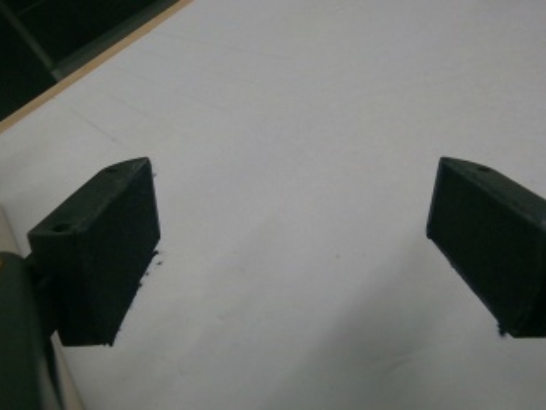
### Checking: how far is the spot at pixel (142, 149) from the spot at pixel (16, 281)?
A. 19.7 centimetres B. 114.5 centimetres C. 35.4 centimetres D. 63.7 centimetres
A

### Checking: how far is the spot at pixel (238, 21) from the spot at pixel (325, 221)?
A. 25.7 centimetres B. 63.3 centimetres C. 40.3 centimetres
A

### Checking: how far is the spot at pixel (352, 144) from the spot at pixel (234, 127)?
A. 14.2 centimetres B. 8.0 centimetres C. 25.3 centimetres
B

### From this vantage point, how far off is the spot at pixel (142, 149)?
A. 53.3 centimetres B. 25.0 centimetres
B

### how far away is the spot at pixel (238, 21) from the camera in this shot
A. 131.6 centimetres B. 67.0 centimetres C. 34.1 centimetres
C

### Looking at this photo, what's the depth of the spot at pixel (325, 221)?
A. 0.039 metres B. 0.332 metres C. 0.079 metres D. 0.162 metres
D

